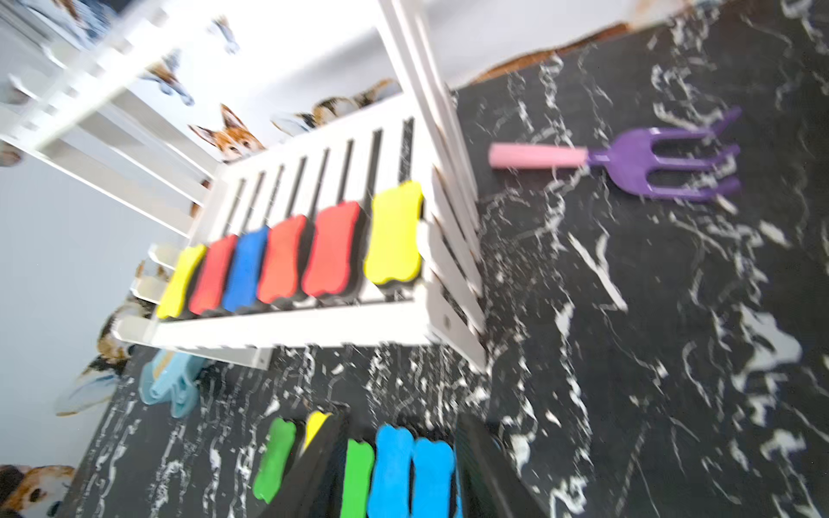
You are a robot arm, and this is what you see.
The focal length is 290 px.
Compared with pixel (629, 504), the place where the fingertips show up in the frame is higher.
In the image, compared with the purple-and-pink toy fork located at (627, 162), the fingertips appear lower.
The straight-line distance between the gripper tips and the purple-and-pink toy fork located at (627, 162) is 12.8 inches.
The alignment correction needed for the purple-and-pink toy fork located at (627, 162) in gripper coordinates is 8.6 inches to the right and 1.7 inches up.
